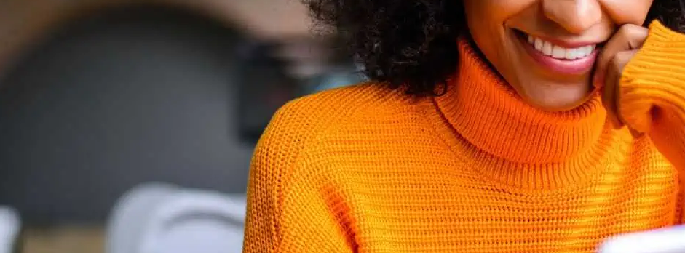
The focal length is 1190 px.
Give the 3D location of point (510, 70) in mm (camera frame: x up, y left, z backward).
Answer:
(46, -137, -980)

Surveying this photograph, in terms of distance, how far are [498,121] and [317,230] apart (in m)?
0.18

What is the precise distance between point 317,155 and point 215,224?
802 millimetres

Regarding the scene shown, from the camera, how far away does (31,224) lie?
34.6ft

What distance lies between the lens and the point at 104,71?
34.6ft

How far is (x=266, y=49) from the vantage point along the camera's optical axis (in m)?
9.66

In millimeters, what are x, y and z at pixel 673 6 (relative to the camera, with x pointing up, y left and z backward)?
(109, -301, -1091)

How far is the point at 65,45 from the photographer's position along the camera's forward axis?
1064 cm

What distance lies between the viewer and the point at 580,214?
106 cm

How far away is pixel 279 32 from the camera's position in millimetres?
9569

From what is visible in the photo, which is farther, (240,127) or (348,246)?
(240,127)

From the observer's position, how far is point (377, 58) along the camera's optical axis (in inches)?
44.5

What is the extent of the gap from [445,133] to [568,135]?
118 millimetres

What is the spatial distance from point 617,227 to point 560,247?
0.06m

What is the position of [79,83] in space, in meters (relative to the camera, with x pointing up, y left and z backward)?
(0.39, 2.35, -10.59)

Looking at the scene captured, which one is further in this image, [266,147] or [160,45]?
[160,45]

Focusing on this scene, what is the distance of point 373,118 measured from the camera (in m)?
1.09

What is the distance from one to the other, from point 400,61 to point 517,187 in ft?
0.52

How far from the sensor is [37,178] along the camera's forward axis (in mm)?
10618

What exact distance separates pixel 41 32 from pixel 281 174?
946 centimetres

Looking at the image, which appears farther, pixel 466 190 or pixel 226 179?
pixel 226 179
